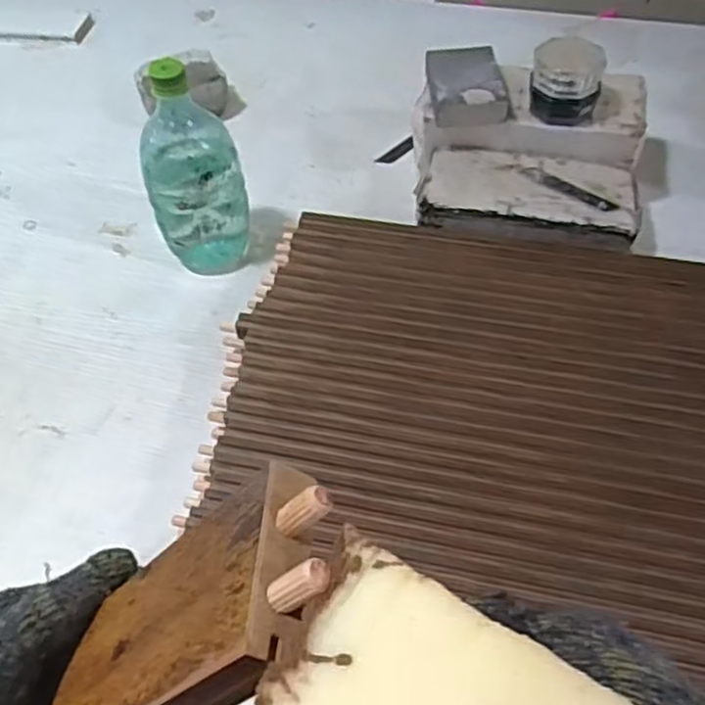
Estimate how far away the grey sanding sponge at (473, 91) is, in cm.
74.7
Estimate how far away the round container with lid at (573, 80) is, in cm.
71.2
